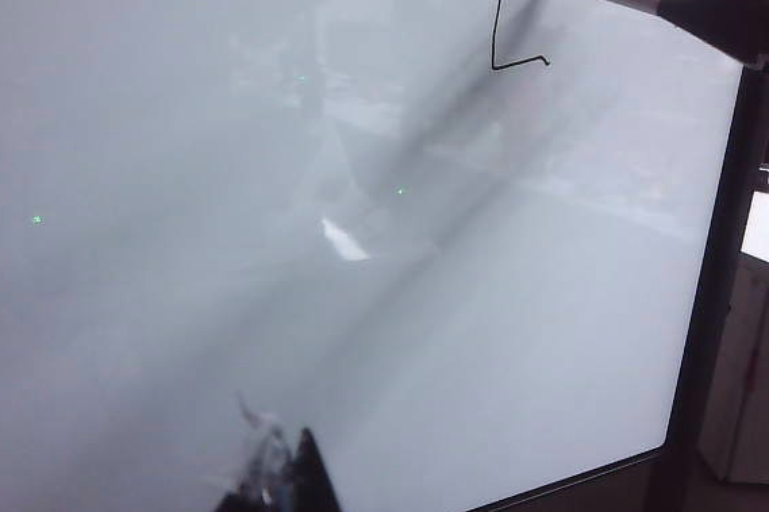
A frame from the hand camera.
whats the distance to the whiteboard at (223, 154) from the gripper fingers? 32.9 cm
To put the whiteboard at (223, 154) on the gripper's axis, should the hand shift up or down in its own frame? down
